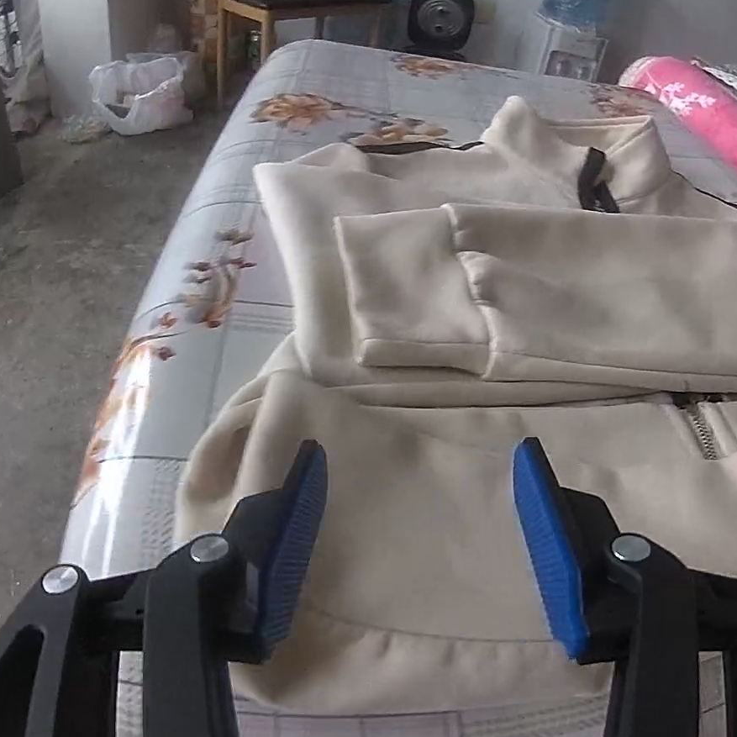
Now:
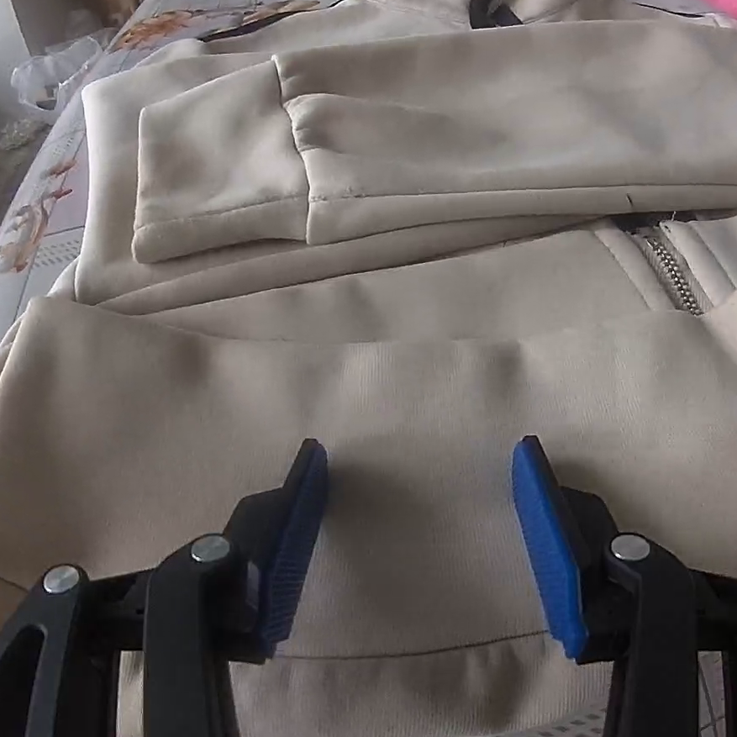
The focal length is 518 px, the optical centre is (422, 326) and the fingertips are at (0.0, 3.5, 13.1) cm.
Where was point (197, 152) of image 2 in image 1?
[394, 278]
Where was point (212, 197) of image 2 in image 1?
[415, 325]
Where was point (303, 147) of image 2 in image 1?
[480, 301]
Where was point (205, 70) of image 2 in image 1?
[378, 191]
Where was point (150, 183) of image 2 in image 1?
[362, 297]
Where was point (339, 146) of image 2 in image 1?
[505, 307]
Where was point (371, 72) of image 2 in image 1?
[516, 237]
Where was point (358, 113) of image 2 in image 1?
[517, 280]
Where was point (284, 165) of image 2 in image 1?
[468, 314]
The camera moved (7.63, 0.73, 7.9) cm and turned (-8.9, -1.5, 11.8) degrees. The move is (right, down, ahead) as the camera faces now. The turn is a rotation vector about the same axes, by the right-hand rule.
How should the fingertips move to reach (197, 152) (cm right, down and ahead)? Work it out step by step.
In image 1: (394, 278)
Lens distortion: too large to triangulate
Depth by eye: about 19.1 cm
Right of the camera: about -9.3 cm
Down from the camera: about -7.2 cm
Offset = (right, down, depth) - fingertips = (-9.3, -7.2, 19.1) - (0.0, 3.5, 13.1) = (-9.3, -10.7, 6.0) cm
Would closing now pinch that exact spot? no
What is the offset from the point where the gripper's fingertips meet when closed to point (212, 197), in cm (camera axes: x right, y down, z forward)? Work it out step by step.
In image 1: (415, 325)
Lens distortion: too large to triangulate
Depth by eye: about 17.2 cm
Right of the camera: about -7.6 cm
Down from the camera: about -4.7 cm
Offset = (right, down, depth) - fingertips = (-7.6, -4.7, 17.2) - (0.0, 3.5, 13.1) = (-7.6, -8.2, 4.1) cm
Would closing now pinch that exact spot? no
